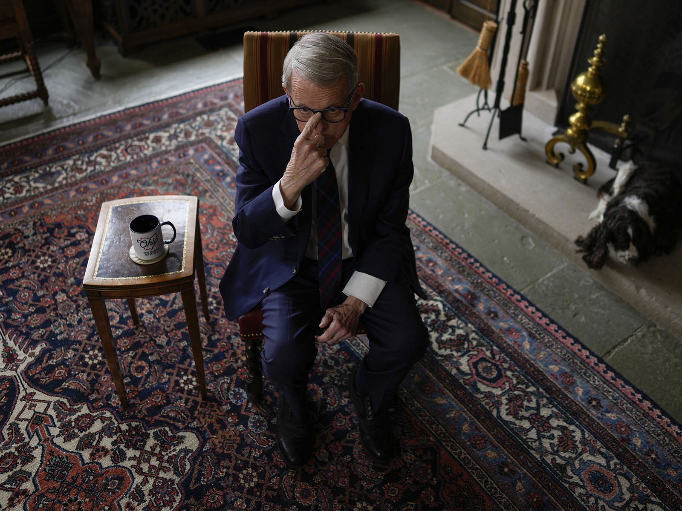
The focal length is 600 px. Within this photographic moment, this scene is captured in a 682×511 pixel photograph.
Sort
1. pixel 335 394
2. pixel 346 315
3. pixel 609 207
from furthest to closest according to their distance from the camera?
pixel 609 207, pixel 335 394, pixel 346 315

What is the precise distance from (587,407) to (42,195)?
8.31 feet

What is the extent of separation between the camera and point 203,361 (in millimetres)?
2137

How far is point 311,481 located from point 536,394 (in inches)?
32.9

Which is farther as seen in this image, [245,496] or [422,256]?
[422,256]

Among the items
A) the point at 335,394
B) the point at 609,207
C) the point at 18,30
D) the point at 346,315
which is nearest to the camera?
the point at 346,315

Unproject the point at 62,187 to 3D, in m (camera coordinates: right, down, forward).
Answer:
(-1.36, -0.33, 2.88)

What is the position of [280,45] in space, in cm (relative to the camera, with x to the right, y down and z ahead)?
(-19, -65, 183)

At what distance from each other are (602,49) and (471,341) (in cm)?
132

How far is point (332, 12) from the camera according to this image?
451cm

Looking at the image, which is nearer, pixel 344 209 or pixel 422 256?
pixel 344 209

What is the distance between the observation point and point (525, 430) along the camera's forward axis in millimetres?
1963

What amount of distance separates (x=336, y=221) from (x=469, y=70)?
62.7 inches

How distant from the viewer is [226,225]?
106 inches

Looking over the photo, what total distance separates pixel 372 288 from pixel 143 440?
0.90 meters

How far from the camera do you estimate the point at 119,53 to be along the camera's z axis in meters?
3.98

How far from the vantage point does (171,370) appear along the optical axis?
2108 millimetres

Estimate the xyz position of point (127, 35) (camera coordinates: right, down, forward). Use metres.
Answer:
(-1.40, -1.44, 3.88)

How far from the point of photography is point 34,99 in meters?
3.50

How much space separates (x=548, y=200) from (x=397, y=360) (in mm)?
1410

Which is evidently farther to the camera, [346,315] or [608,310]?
[608,310]

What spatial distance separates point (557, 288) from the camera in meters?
2.47

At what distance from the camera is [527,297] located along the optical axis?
242 cm
